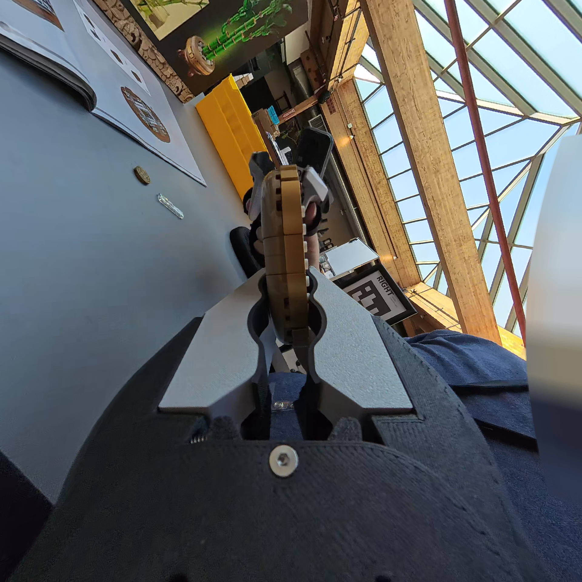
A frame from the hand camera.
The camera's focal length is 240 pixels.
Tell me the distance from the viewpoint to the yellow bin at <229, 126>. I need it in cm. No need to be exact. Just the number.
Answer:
55
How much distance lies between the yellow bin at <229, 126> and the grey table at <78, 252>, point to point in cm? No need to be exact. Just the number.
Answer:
54
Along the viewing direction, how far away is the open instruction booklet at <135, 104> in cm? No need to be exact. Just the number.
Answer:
27
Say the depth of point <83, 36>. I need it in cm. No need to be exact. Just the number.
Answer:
22
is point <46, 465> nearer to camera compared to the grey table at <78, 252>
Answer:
Yes.
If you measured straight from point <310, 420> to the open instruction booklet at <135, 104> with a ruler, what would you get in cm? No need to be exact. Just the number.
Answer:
39
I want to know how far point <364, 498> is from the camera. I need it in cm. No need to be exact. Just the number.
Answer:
5
